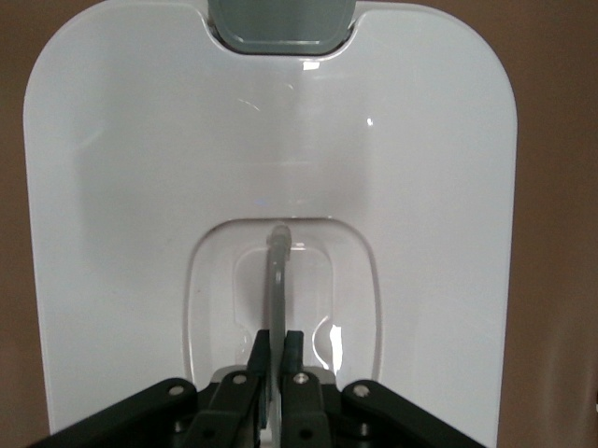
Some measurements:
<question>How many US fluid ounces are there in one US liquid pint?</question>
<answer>There are 16 US fluid ounces in one US liquid pint.</answer>
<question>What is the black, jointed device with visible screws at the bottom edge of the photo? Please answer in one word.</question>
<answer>Gripper</answer>
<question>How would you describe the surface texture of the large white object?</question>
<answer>The surface is smooth and glossy, with a few bright reflections.</answer>
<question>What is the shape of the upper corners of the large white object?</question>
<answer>The upper corners of the large white object are rounded.</answer>
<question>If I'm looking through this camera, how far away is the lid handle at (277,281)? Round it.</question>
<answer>0.16 meters.</answer>
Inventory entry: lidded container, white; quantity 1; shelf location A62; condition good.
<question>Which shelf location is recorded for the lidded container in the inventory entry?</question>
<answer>The recorded shelf location is A62.</answer>
